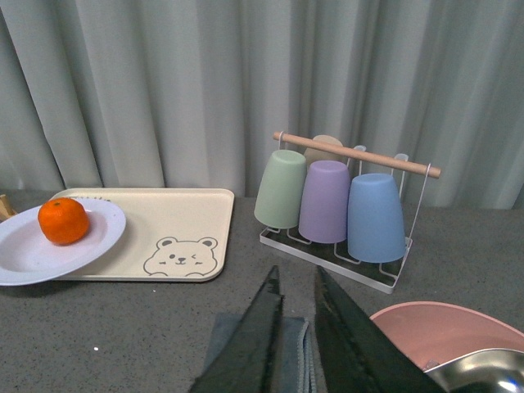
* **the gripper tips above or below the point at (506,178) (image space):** below
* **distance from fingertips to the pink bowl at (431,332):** 12.2 inches
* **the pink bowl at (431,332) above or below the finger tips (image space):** below
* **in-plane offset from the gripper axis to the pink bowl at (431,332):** right 6.6 inches; down 8.5 inches
